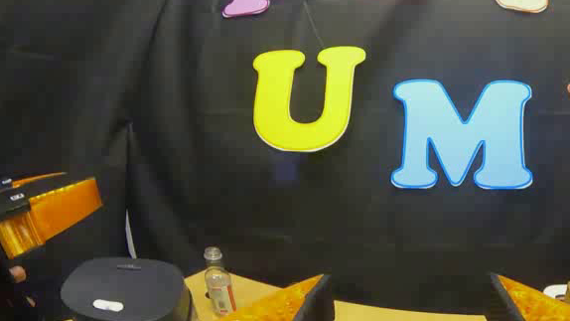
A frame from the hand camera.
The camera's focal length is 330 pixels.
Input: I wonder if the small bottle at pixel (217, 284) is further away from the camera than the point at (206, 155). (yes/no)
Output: no
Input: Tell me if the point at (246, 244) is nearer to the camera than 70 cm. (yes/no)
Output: no
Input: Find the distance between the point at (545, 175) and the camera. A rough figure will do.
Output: about 57 cm
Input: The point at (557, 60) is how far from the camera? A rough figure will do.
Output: about 55 cm
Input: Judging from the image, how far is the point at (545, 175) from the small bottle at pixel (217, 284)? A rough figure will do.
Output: about 84 cm
